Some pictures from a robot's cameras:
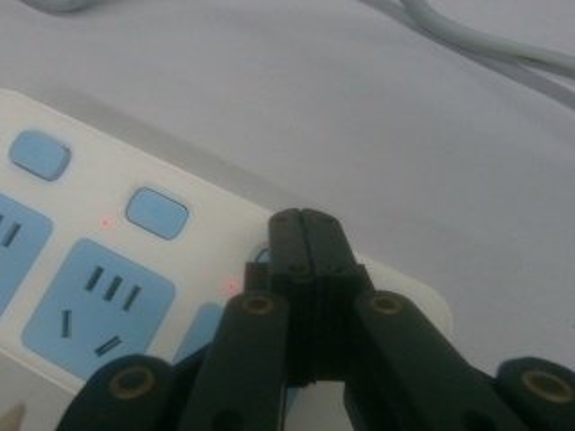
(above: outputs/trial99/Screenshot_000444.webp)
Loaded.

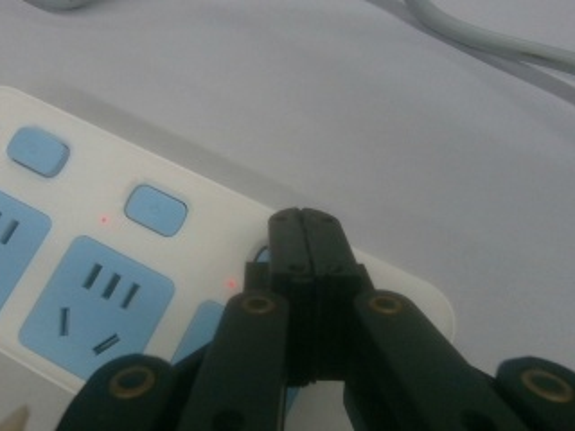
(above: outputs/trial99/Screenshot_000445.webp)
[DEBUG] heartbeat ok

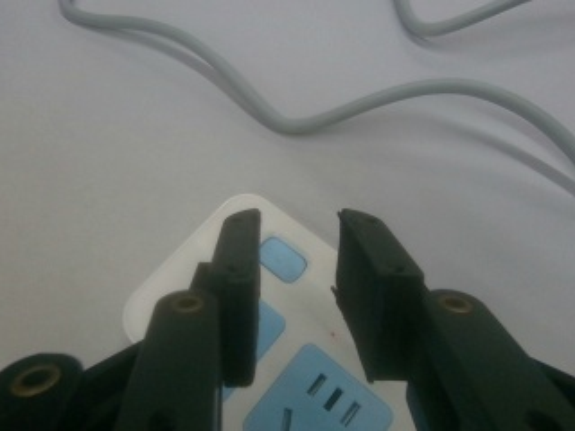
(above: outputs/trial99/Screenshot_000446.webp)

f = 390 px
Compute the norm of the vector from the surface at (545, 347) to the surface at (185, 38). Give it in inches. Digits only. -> 9.3
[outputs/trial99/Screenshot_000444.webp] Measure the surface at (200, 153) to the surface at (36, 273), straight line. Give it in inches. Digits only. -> 2.8
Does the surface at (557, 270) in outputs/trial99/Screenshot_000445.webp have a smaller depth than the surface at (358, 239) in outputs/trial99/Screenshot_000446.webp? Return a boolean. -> False
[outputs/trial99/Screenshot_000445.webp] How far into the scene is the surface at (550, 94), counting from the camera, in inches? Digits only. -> 6.3
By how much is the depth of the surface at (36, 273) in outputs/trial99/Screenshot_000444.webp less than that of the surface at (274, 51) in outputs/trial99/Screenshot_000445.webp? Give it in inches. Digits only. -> 2.0
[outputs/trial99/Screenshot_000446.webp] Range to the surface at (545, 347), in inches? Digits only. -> 6.3
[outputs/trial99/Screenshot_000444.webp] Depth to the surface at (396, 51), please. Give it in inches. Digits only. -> 6.4
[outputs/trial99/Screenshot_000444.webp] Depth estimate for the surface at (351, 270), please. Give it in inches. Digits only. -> 3.2
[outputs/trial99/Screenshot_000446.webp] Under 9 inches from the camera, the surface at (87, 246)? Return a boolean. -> True
